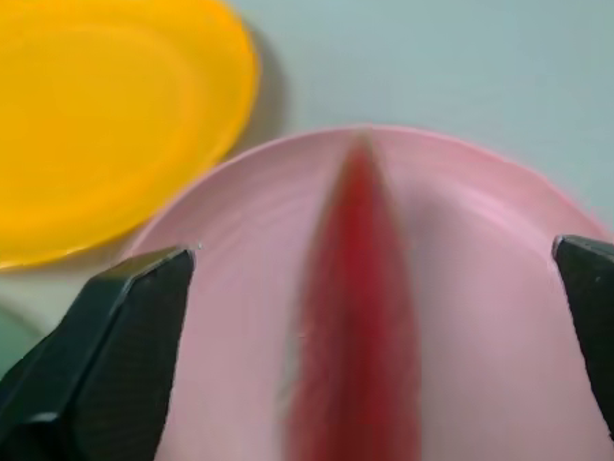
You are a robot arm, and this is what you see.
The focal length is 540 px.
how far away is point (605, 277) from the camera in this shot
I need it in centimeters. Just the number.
8.4
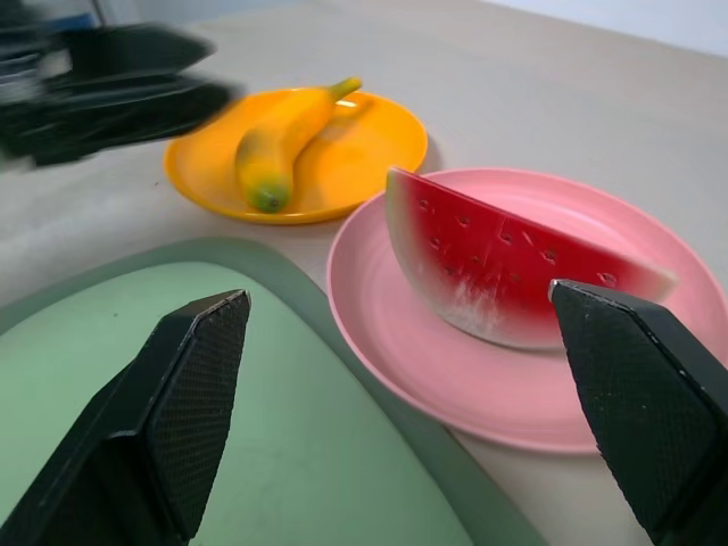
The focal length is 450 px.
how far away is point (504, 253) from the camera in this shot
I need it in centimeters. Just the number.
20.5
